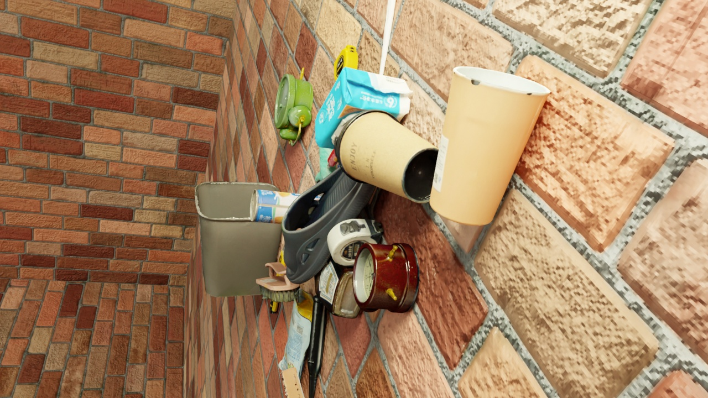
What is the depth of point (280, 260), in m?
1.113
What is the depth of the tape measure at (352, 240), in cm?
67.7
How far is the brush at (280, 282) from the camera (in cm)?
101.8
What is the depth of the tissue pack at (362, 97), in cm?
67.1
